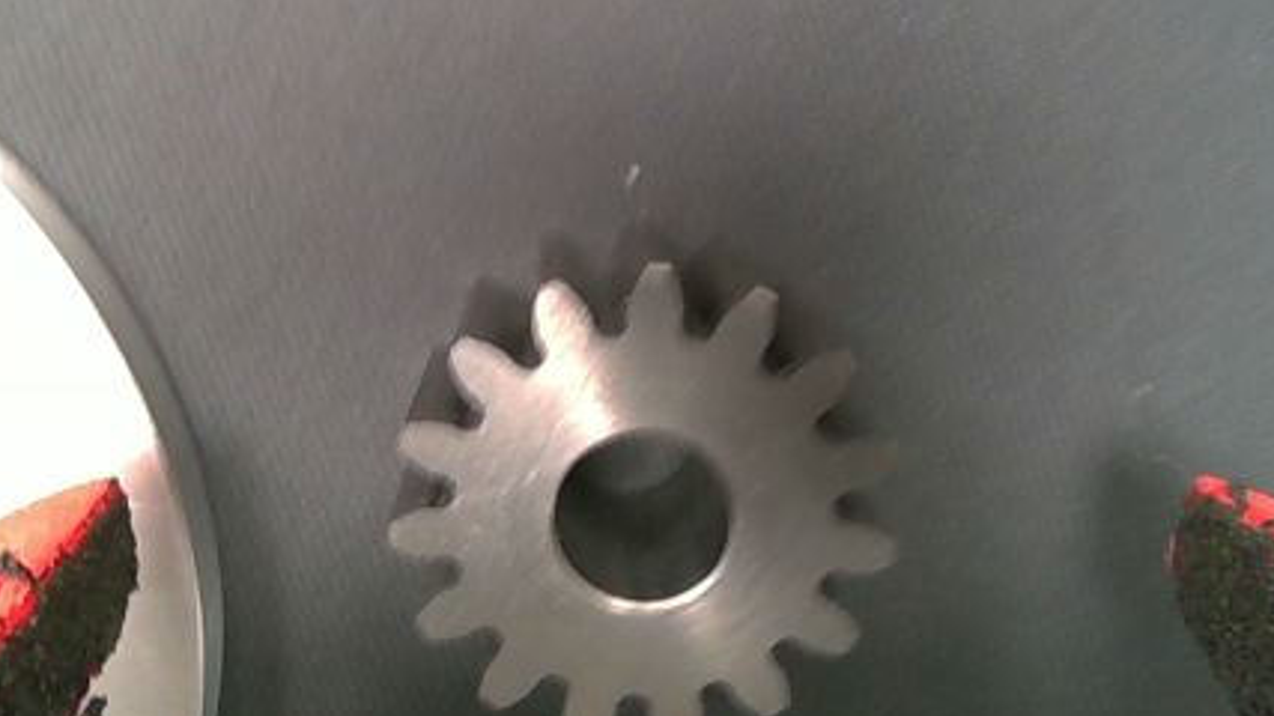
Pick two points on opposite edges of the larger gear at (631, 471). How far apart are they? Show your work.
Physical span: about 3.7 cm
Edge pixels: (574, 293), (702, 691)
Span in the image = sqrt((702 - 574)^2 + (691 - 293)^2) = 418 px
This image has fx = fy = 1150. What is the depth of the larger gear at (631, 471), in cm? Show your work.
Distance = focal length * physical span / span in the image = 1150 * 3.7 / 418 = 10.2 cm
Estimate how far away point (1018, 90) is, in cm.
11.7
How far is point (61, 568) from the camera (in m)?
0.084
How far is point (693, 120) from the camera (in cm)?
11.7
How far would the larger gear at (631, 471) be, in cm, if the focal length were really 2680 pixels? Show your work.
Distance = focal length * physical span / span in the image = 2680 * 3.7 / 418 = 23.7 cm
